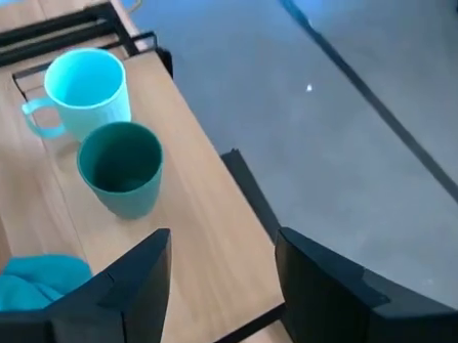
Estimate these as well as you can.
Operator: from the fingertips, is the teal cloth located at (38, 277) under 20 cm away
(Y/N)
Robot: N
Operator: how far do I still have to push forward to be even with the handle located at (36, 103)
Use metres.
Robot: 0.268 m
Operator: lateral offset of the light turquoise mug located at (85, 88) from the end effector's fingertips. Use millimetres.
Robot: left 147 mm
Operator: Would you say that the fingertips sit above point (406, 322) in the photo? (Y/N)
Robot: Y
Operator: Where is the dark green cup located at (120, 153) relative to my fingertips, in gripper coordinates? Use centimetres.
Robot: left 9.2 cm, down 3.9 cm, forward 25.3 cm
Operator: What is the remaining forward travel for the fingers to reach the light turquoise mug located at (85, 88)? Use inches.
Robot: 13.0 in
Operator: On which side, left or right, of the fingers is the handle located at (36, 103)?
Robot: left
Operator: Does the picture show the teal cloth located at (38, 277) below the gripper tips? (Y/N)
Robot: Y
